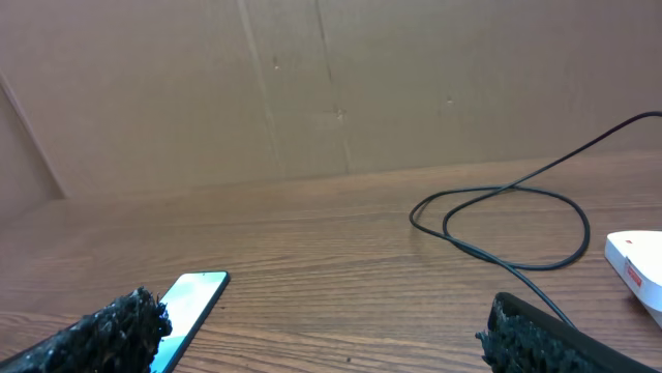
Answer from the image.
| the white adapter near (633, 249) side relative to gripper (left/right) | right |
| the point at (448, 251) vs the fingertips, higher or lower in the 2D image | higher |
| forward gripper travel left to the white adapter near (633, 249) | 7.2 in |
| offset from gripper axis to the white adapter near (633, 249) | right 11.0 in, down 4.3 in |
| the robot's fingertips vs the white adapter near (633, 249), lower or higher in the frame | lower |
